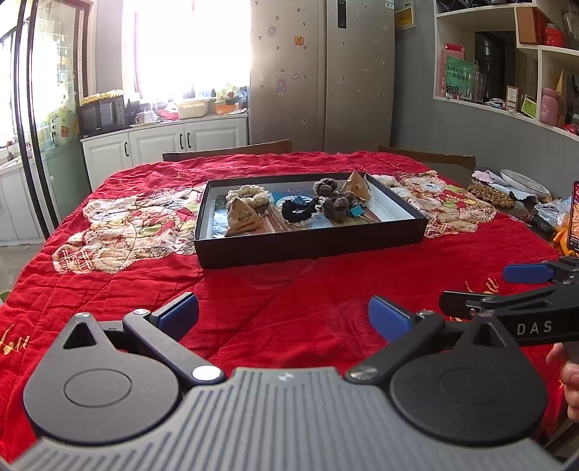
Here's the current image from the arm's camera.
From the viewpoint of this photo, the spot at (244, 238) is 1.0 feet away.
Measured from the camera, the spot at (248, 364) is 0.7 feet away.
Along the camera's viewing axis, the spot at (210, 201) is 1.5 feet out.
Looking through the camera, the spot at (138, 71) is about 6.0 feet away.
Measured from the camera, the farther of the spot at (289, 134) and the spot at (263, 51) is the spot at (289, 134).
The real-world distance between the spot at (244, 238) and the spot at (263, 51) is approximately 4.6 feet.
